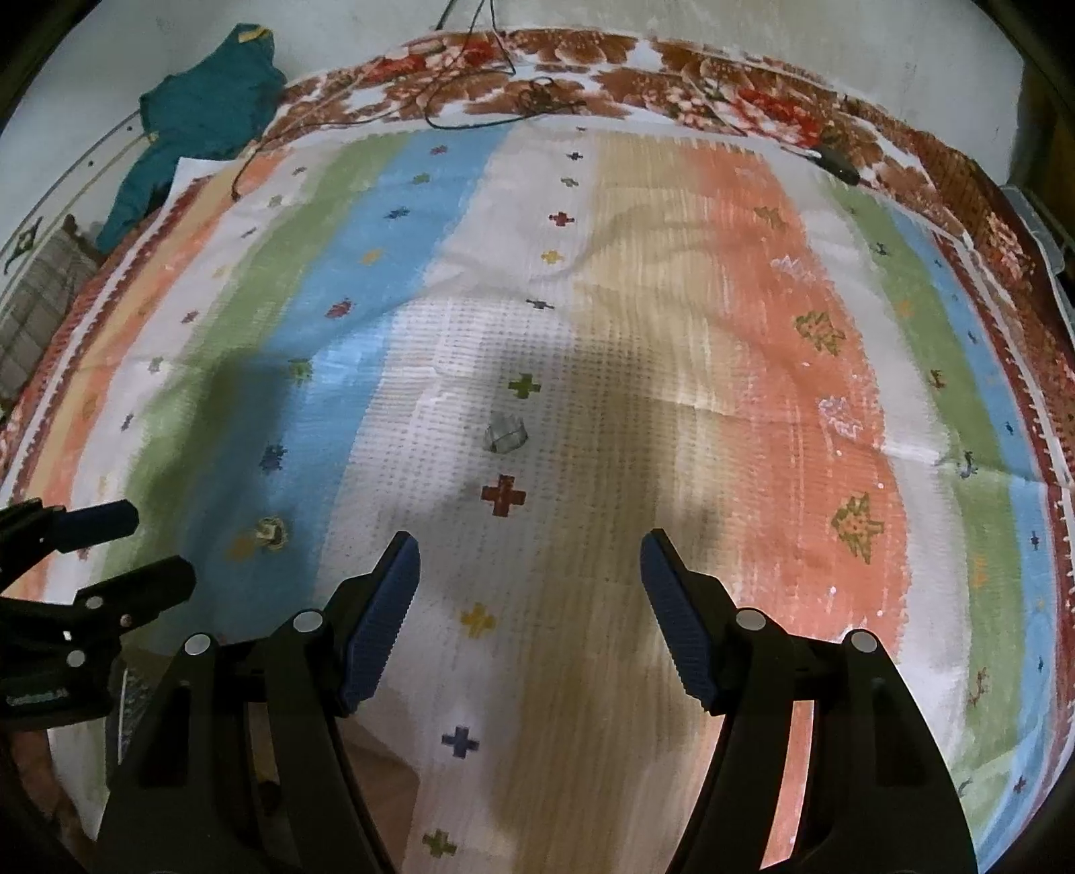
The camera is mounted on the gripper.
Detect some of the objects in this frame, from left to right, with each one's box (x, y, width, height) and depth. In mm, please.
1. small round metallic object: [292, 610, 31, 23], 71 mm
2. small round metallic object: [736, 608, 31, 23], 73 mm
3. black plastic object: [809, 143, 52, 43], 359 mm

